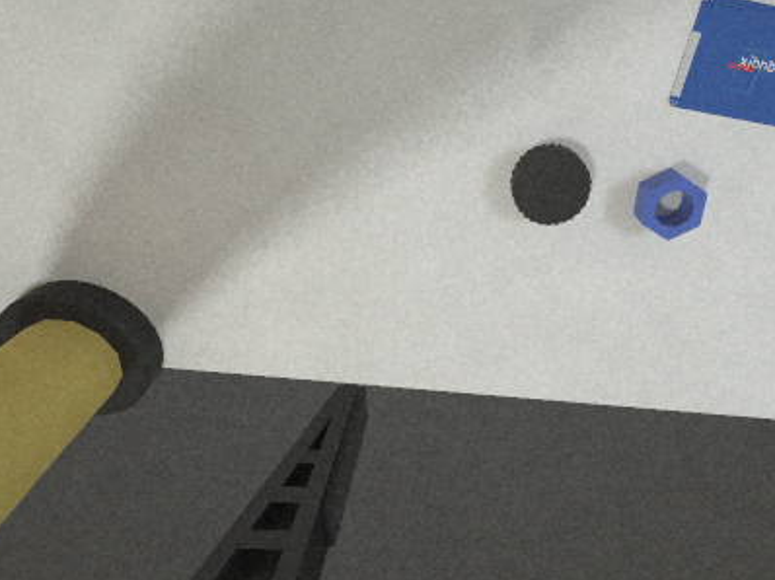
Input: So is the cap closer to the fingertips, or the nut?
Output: the cap
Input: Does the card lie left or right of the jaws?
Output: right
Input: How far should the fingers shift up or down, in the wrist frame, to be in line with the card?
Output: 0.057 metres up
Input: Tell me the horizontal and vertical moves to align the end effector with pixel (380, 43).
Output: 0.074 metres left, then 0.066 metres up
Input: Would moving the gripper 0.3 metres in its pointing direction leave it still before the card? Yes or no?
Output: no
